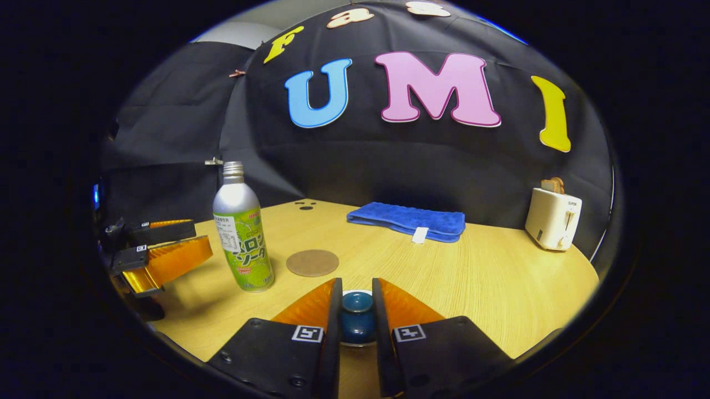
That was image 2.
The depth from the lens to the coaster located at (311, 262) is 296 mm.
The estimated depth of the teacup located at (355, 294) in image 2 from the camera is 113 mm.
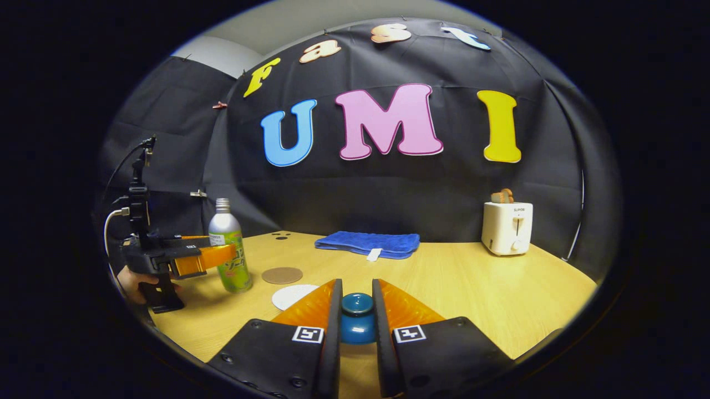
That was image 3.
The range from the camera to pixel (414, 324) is 68 mm.
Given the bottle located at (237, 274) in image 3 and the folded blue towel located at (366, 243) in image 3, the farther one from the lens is the folded blue towel.
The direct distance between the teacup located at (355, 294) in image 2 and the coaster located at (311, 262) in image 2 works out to 206 mm.
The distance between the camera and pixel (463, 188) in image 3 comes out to 501 mm.
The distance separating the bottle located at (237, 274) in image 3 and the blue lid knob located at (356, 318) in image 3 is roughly 248 mm.
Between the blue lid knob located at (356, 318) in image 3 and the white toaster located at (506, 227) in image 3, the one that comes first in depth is the blue lid knob.
